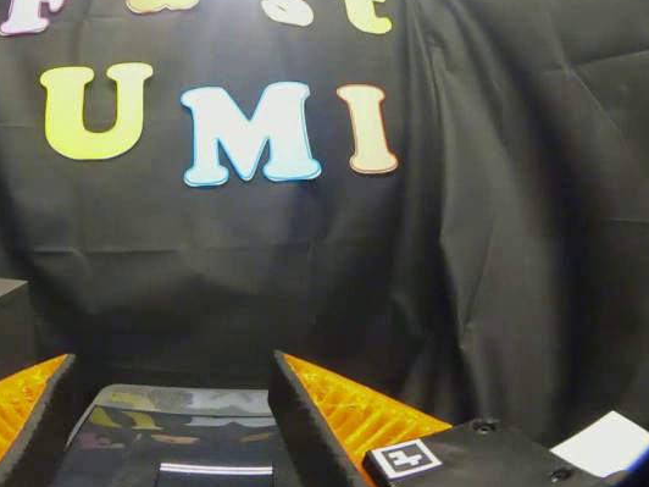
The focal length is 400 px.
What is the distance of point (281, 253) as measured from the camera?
1.024m

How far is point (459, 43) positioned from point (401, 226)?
27.54 inches

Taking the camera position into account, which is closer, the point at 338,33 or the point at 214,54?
the point at 214,54

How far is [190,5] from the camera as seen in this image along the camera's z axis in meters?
0.968

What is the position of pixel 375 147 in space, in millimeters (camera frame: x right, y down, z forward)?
(157, -305, 1118)

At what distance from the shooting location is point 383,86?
45.10 inches

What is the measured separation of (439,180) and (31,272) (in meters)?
1.160

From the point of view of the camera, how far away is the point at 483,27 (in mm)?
1012

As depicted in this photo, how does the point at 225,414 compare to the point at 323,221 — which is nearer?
the point at 225,414

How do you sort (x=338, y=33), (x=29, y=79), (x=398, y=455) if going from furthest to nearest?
1. (x=338, y=33)
2. (x=29, y=79)
3. (x=398, y=455)

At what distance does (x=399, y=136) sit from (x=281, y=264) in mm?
557

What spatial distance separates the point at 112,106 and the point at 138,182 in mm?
266

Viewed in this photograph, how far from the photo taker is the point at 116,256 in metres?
0.899

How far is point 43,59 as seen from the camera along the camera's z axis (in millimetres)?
813

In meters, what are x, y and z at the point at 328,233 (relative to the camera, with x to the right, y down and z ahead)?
(0.012, -0.029, 1.073)

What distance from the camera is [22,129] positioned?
0.795m

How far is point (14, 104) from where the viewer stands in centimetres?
77.3

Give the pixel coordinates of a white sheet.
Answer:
(605, 444)
